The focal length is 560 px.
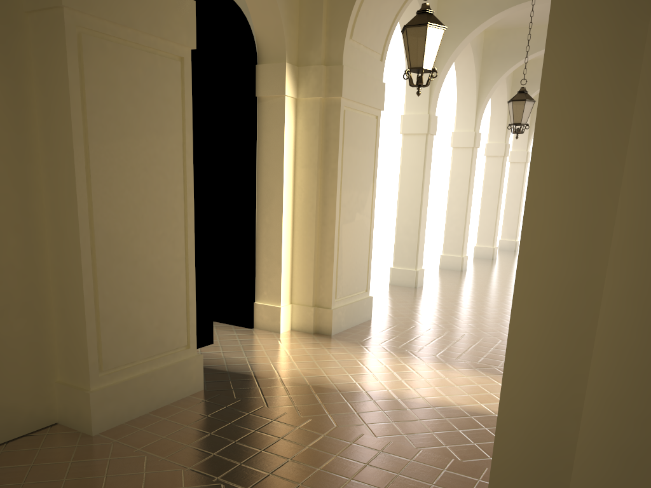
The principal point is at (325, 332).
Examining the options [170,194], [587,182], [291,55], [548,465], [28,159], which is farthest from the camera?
[291,55]

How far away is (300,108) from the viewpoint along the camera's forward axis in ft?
27.3

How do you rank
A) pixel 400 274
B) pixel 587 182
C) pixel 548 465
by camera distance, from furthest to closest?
pixel 400 274 > pixel 548 465 > pixel 587 182

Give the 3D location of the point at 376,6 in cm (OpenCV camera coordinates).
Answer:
(75, -477, 814)

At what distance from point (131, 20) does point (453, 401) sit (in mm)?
4931

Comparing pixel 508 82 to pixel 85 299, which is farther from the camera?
pixel 508 82

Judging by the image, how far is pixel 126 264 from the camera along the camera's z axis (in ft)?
17.1

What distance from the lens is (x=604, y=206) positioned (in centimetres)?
273

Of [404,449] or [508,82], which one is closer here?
[404,449]

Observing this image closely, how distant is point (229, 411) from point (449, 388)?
2682mm

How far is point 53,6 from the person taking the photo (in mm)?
4298

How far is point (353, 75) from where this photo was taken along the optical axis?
8210 millimetres

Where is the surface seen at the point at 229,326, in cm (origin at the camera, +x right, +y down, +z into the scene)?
(-159, -10, 921)

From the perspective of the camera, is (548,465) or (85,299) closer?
(548,465)

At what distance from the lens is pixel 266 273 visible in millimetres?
8892

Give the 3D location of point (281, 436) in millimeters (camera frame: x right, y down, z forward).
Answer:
(-420, 989, 5287)

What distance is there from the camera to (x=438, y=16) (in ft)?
39.8

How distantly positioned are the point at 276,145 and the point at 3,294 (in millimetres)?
4814

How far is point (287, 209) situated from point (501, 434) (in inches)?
241

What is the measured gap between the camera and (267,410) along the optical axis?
5895 mm

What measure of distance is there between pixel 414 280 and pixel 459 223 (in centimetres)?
405

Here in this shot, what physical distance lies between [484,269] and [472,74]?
564 centimetres

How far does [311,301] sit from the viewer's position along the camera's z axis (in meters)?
8.93
